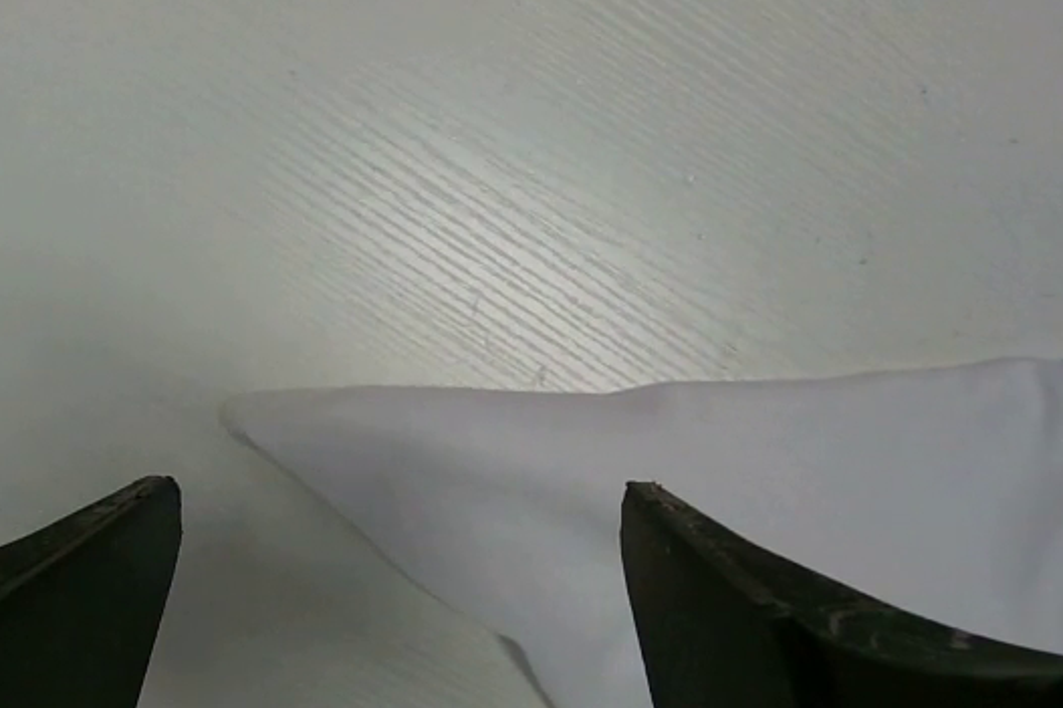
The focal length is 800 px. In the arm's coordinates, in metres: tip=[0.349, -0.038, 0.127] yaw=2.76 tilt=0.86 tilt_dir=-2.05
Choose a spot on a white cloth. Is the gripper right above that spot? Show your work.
White cloth: at (926, 487)
Going straight down, the gripper lands at: (375, 449)
Offset right in the picture ≈ 0.194 m
Offset up in the picture ≈ -0.015 m
Picture right, in the arm's axes = (cos(yaw), sin(yaw)) = (cos(2.76), sin(2.76)) = (-0.928, 0.372)
Picture up, in the arm's axes = (-sin(yaw), cos(yaw)) = (-0.372, -0.928)
Move = offset right · picture right + offset up · picture up = 0.194 · (-0.928, 0.372) + (-0.015) · (-0.372, -0.928) = (-0.174, 0.086) m
New position = tip + move = (0.349, -0.038) + (-0.174, 0.086) = (0.175, 0.048) m
Distance to move = √((-0.174)² + 0.086²) = 0.194 m
Lined up (within 0.02 m)? 0.194 ≥ 0.02, so no
